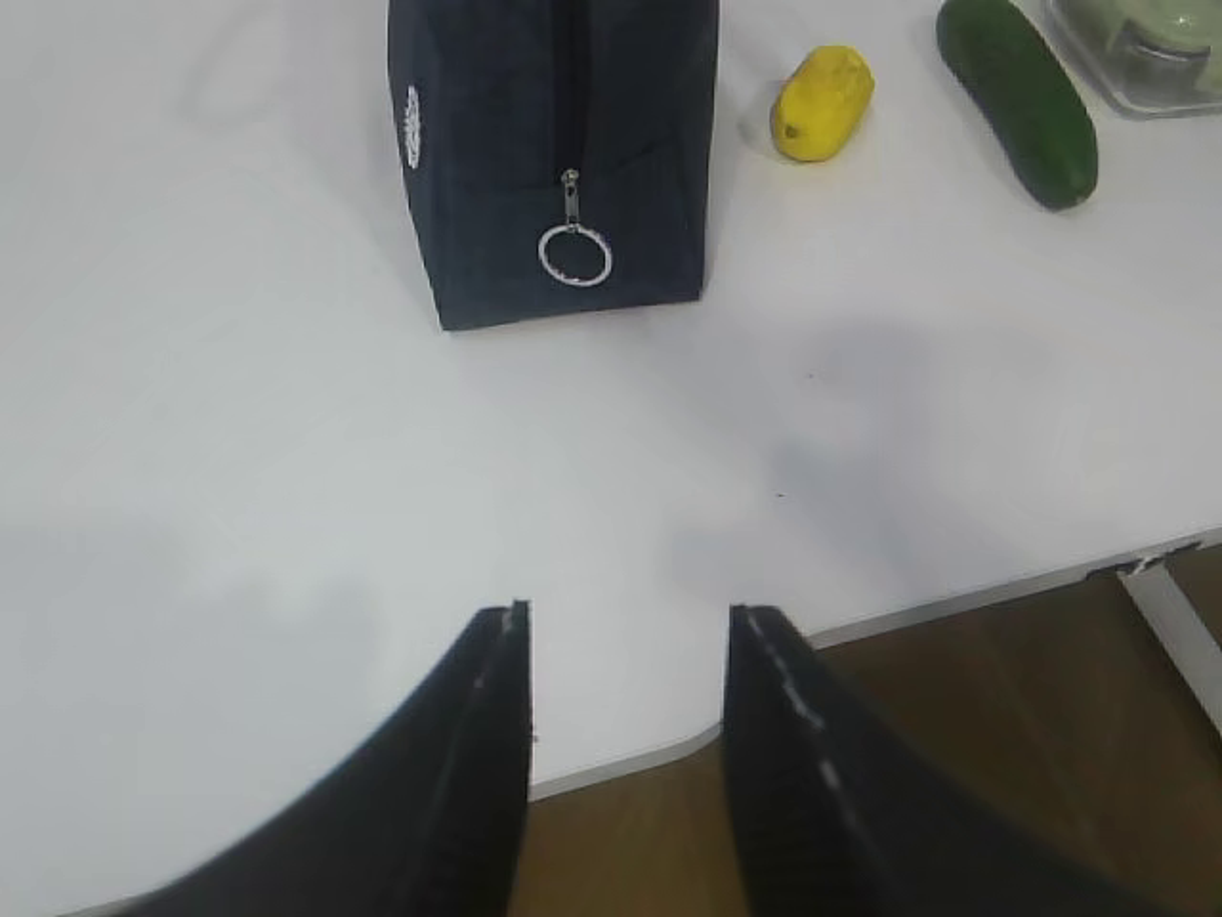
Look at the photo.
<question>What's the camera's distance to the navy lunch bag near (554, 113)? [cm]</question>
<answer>Around 33.4 cm.</answer>
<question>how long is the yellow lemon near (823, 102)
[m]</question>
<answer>Around 0.064 m.</answer>
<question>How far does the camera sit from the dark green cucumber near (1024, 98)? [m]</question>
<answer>Around 0.478 m.</answer>
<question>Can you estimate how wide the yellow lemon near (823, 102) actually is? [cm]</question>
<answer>Around 4.3 cm.</answer>
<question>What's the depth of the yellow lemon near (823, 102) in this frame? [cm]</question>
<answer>Around 46.8 cm.</answer>
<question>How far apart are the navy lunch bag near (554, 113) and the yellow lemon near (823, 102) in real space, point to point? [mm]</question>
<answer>Around 190 mm.</answer>
